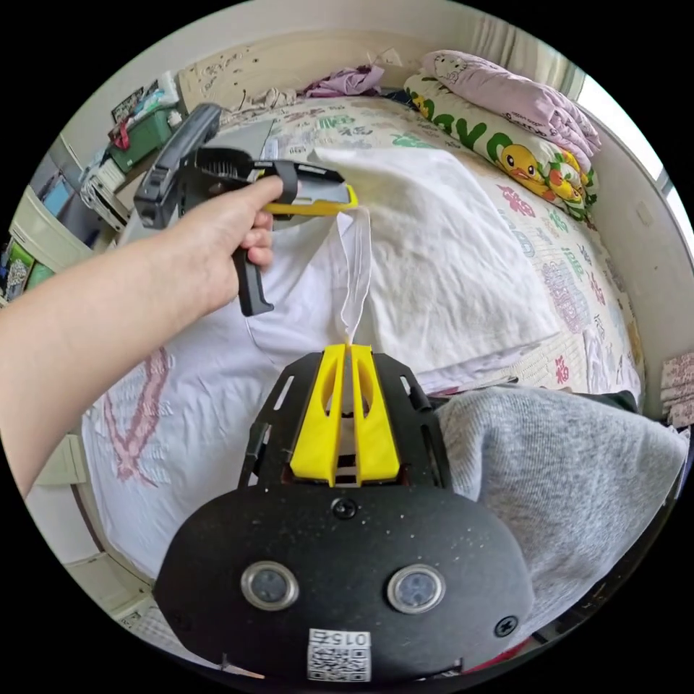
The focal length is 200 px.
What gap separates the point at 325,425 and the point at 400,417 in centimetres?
2.9

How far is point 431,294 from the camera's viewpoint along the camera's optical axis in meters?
0.188

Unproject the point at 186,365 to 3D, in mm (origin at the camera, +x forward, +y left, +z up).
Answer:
(233, 226, -16)

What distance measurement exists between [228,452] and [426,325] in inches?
10.62

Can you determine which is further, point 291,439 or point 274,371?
point 274,371

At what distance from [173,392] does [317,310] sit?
9.31 inches

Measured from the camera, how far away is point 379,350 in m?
0.196

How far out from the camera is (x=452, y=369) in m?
0.206

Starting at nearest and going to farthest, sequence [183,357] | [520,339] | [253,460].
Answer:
[253,460] → [520,339] → [183,357]

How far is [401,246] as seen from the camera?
195 millimetres

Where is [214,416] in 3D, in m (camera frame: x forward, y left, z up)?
(0.218, 0.169, -0.078)

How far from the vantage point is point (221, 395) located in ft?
0.737

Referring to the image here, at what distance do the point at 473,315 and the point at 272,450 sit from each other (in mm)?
206

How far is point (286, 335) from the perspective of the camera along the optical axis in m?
0.230

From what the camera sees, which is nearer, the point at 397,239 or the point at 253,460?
the point at 253,460

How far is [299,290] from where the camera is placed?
21.7 centimetres

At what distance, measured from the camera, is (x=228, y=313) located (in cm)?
24.9

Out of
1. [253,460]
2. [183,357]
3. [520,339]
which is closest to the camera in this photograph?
[253,460]

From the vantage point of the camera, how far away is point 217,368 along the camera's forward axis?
9.16 inches

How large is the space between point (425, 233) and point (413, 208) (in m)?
0.033

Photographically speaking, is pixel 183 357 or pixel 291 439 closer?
pixel 291 439

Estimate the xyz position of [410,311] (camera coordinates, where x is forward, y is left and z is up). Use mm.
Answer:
(194, -61, 42)

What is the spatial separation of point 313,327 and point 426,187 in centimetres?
21.5
